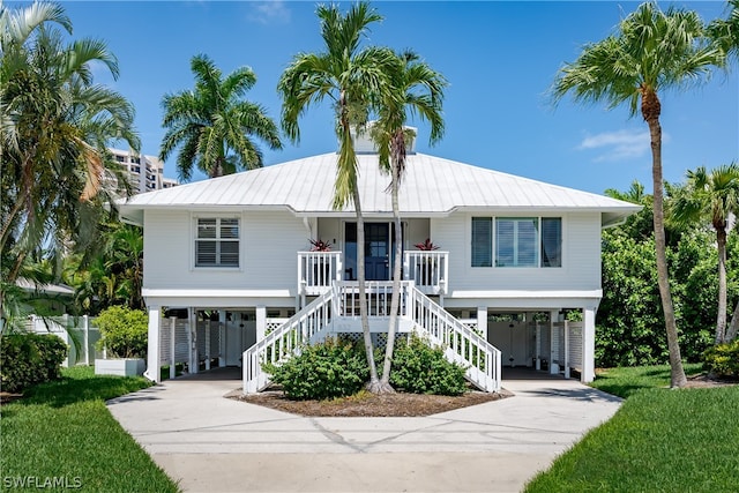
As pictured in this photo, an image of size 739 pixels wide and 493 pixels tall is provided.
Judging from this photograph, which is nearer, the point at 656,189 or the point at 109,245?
the point at 656,189

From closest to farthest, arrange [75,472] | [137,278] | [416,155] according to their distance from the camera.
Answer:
1. [75,472]
2. [416,155]
3. [137,278]

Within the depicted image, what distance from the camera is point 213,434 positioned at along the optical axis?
1066 centimetres

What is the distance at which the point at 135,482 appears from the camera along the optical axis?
728cm

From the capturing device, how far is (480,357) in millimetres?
15727

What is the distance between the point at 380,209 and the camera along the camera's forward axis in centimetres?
1820

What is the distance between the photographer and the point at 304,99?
14023 mm

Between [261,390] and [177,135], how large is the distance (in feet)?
61.8

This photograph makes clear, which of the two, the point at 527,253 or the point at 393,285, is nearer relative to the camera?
the point at 393,285

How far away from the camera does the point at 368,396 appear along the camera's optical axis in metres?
13.9

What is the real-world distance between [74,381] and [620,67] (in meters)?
13.5

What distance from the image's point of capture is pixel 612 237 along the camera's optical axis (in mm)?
24516

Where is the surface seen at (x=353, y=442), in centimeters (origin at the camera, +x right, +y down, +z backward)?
(-22, 279, -992)

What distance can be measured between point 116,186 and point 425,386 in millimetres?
7740

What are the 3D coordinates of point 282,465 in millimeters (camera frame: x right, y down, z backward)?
(-1064, 2676, -8531)

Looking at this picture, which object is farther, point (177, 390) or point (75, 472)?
point (177, 390)

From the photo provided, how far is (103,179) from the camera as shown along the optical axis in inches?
552

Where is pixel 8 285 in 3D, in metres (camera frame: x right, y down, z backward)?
(-6.32, 0.69, -12.26)

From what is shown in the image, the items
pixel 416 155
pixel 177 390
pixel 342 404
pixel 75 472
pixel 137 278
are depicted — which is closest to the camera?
pixel 75 472

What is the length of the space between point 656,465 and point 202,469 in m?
5.21

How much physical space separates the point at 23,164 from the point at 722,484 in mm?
12155

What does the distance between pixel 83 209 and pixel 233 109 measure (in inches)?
702

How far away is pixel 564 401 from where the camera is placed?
14398mm
